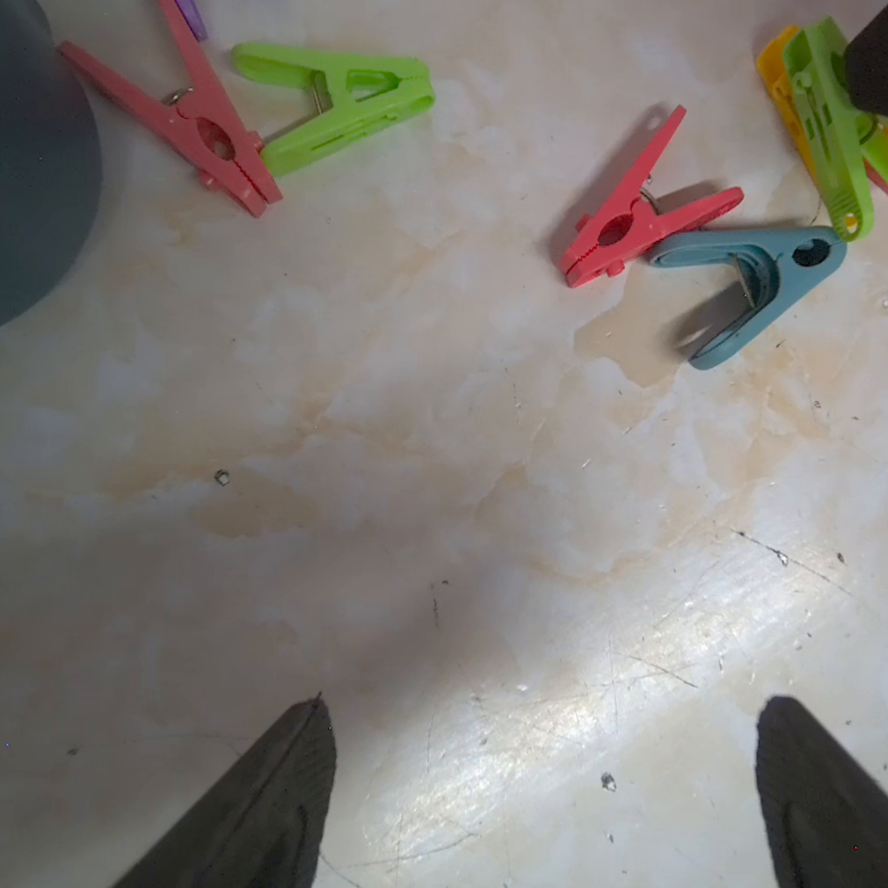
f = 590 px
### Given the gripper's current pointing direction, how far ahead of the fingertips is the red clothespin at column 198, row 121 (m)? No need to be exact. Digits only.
0.09

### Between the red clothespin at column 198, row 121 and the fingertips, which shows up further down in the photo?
The fingertips

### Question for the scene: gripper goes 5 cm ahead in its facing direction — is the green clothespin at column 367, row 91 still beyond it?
Yes

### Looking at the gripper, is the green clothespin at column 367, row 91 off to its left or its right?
left

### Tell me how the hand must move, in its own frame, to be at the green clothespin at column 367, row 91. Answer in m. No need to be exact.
0.04 to the left, 0.09 up, 0.12 forward

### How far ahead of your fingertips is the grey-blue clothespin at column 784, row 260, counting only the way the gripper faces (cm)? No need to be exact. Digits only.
10

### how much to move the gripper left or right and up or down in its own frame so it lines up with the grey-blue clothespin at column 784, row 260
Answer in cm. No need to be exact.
7 to the right, 5 up

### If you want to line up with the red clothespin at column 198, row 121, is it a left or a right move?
left

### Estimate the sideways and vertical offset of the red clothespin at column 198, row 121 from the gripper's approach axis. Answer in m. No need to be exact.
0.08 to the left, 0.08 up

